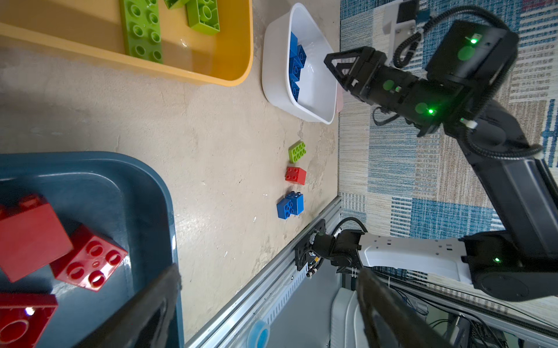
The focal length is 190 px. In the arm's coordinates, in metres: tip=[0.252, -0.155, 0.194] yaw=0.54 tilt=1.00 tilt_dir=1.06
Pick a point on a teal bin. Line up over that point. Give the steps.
Teal bin: pixel (121, 192)
Spot straight below the gripper: (147, 224)
Gap right in the image ~ -0.010 m
Gap up in the image ~ 0.026 m
Image right, in the arm's axes = (cos(yaw), sin(yaw)) = (cos(0.54), sin(0.54)) = (0.858, 0.514)
Image up, in the arm's axes = (-sin(yaw), cos(yaw)) = (-0.514, 0.858)
Move = gap right * image right + gap up * image up = -0.010 * (0.858, 0.514) + 0.026 * (-0.514, 0.858) = (-0.022, 0.017) m
Goal = tip + move = (0.252, -0.155) + (-0.022, 0.017) = (0.230, -0.138) m
Length of the move = sqrt((-0.022)**2 + 0.017**2) = 0.028 m
Lined up already (within 0.02 m)? 0.028 >= 0.02, so no
